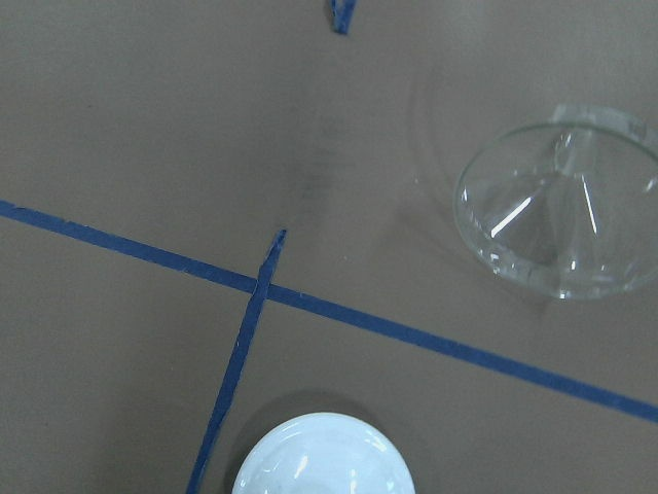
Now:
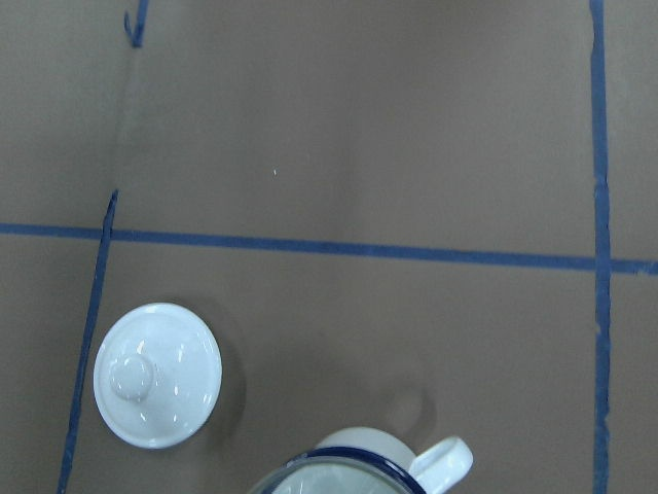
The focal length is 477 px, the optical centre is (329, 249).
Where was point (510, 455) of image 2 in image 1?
out of view
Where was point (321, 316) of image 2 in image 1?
out of view
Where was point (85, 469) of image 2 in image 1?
out of view
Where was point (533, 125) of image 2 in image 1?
out of view
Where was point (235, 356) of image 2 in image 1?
out of view
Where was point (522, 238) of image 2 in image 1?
out of view
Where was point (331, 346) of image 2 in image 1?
out of view
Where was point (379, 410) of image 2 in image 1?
out of view
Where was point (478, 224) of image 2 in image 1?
out of view
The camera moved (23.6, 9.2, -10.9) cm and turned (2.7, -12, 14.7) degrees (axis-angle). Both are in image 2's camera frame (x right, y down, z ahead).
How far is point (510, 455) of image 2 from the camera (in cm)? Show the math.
Same point in image 1: out of view, so can't triangulate
Depth ≈ 30.5 cm
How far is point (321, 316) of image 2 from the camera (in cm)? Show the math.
Same point in image 1: out of view, so can't triangulate
Depth ≈ 34.6 cm
